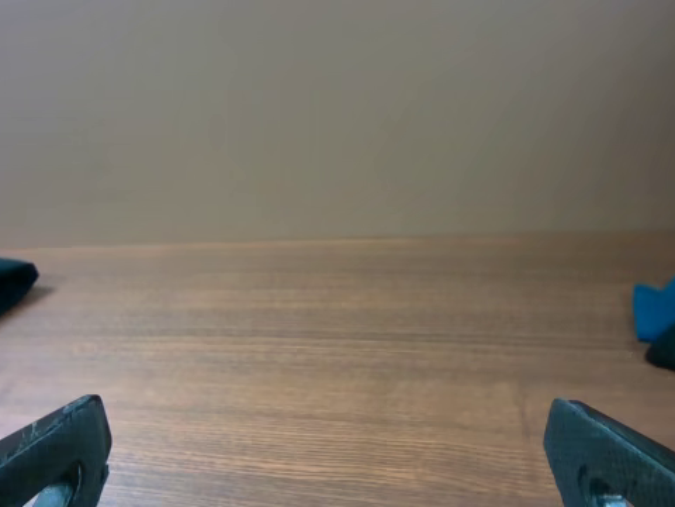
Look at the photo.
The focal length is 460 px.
Input: How far off is the surface at (519, 437) from whoever took this picture? No need to be exact.
Output: Estimated at 311 millimetres.
Input: Work out how far the surface at (279, 302) is from the camera's viewpoint. No need to be exact.
Output: The depth is 502 millimetres.
Input: Taking the surface at (274, 320) as the reference, how far behind it is the surface at (439, 123) in depth? No need to be exact.
Output: I'd say 79 millimetres.
Input: Tell me the distance from the viewpoint to the surface at (558, 86). No need to be exact.
Output: Close to 513 millimetres.
Input: Depth ordering question: the surface at (123, 459) in front of the surface at (288, 103) relative to the camera?
Output: yes
